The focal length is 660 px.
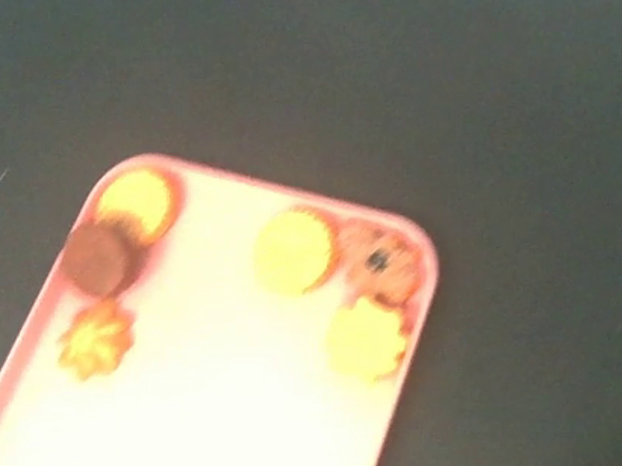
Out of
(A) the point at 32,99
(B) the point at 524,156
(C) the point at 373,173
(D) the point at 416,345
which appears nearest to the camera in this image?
(D) the point at 416,345

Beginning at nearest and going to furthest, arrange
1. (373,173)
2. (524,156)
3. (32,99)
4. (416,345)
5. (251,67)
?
(416,345)
(524,156)
(373,173)
(251,67)
(32,99)

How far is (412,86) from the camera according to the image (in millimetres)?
394

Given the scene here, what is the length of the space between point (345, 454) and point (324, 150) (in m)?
0.175

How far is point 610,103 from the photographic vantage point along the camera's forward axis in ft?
1.154

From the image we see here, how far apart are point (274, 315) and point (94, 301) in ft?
0.362

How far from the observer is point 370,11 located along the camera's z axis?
1.391 ft

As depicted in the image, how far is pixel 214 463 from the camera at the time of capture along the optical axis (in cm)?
34.6

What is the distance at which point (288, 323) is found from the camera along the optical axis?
361 millimetres

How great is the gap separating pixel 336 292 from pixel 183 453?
0.379 ft

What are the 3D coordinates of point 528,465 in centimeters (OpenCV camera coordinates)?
(10.4, 11.2, 29.9)

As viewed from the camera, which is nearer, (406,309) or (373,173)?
(406,309)

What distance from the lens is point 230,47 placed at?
1.463ft

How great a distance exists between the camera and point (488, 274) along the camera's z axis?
0.338 metres

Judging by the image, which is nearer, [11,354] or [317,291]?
[317,291]

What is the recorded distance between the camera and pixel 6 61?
0.501 meters

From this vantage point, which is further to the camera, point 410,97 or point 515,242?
point 410,97

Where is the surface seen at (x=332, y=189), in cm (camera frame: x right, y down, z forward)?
(1.4, -2.5, 38.4)

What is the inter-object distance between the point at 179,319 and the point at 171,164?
3.87 inches

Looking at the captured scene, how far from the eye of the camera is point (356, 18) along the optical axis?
0.425m

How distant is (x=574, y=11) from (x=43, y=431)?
39.1 centimetres

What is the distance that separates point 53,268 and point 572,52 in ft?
1.082

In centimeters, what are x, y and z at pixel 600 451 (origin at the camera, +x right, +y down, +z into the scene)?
(13.7, 10.4, 29.1)
